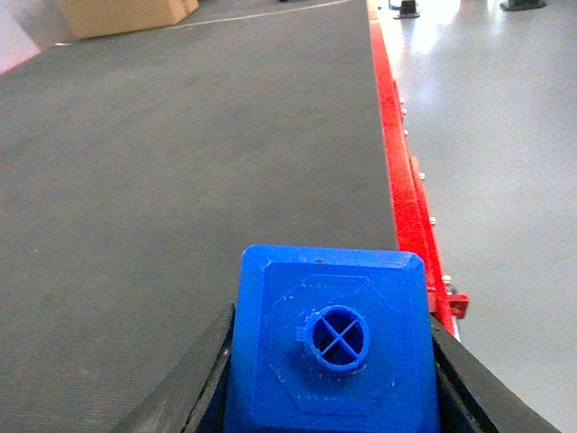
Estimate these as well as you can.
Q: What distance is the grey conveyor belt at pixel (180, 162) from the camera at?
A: 0.587 meters
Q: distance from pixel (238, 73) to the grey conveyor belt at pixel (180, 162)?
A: 0.379 meters
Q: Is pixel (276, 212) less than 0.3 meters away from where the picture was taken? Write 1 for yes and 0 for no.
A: 0
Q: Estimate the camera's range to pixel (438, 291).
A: 0.329 meters
